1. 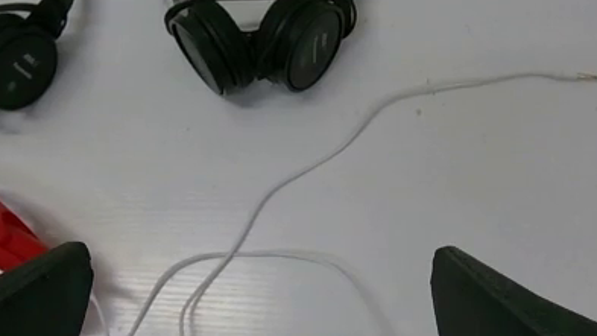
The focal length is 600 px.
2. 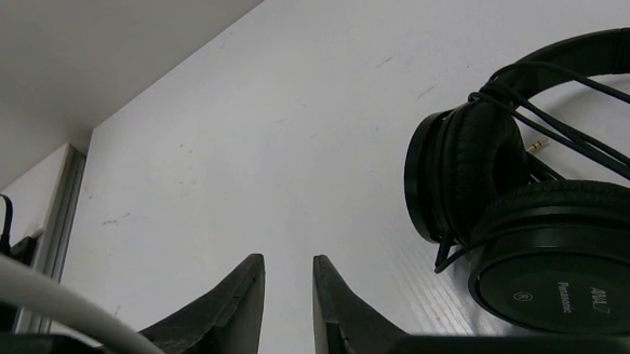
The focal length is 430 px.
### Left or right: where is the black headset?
right

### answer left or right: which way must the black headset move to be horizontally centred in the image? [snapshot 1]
right

